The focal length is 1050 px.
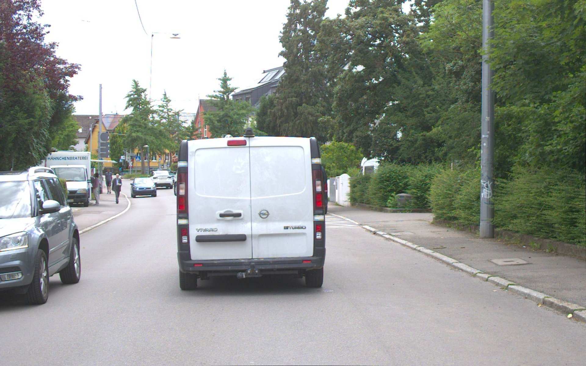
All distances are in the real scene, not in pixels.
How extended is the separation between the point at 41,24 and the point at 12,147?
10.6 ft

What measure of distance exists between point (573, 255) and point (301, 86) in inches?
2226

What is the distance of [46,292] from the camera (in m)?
12.5

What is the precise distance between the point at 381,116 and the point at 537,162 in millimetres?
24271

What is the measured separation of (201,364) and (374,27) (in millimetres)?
34548

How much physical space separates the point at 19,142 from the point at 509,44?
12.9 m

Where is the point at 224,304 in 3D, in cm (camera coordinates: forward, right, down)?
(1194, -77, 142)

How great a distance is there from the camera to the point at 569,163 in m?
19.4

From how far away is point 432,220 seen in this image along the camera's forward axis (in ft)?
107

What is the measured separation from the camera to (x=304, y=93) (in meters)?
73.5

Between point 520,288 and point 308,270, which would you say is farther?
point 520,288

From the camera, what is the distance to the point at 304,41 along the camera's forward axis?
240 ft

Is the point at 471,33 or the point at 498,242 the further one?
the point at 471,33

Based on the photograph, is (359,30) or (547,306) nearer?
(547,306)

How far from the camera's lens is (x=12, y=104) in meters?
24.6

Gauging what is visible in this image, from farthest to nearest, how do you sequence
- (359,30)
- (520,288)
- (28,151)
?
(359,30) > (28,151) > (520,288)

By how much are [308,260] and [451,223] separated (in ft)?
57.9

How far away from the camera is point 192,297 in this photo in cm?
1265

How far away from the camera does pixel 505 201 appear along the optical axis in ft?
73.2

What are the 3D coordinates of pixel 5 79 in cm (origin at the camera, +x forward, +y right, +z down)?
(2401, -656, -229)

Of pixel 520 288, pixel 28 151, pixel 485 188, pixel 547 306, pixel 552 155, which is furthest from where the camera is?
pixel 28 151

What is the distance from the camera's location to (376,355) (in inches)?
336

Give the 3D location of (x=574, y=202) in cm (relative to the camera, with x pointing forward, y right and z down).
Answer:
(1806, 490, 39)
